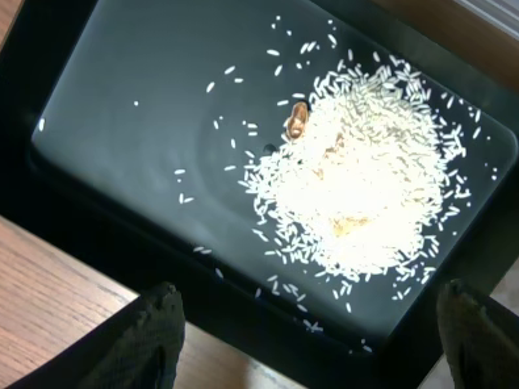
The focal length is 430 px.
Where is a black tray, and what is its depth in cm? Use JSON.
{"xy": [109, 138], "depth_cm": 24.8}
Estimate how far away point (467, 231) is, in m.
0.253
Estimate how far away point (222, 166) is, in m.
0.249
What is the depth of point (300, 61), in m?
0.237
